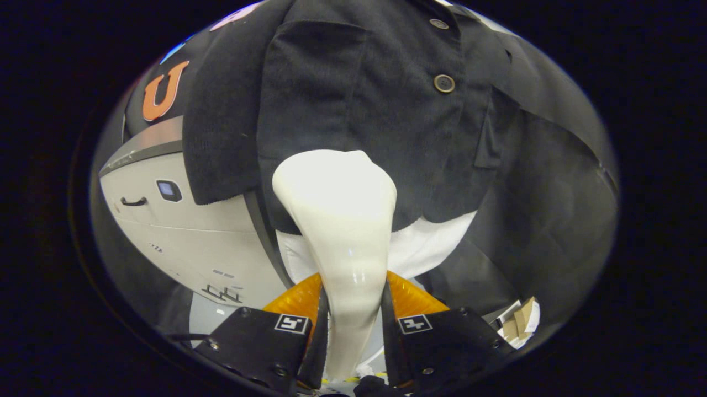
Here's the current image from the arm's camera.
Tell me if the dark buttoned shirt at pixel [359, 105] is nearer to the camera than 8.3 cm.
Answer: No
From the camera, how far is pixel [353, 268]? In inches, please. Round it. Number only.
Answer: 4
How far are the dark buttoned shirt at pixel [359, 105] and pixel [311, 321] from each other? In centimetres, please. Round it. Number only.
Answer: 18
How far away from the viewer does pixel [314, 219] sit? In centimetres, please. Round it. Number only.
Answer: 11
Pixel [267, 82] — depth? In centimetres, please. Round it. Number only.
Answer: 10
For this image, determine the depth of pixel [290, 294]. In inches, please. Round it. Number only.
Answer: 4
